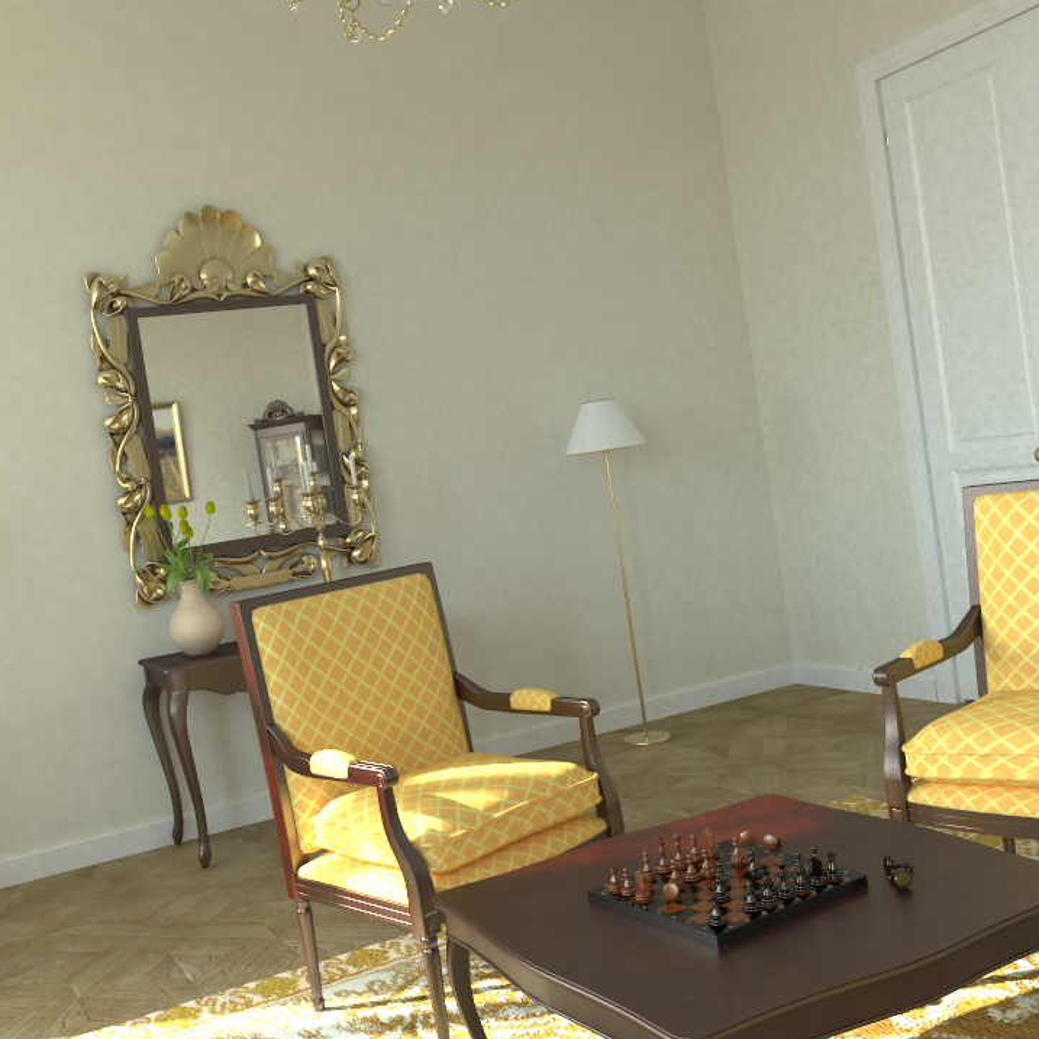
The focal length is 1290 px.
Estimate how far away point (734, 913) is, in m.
2.36
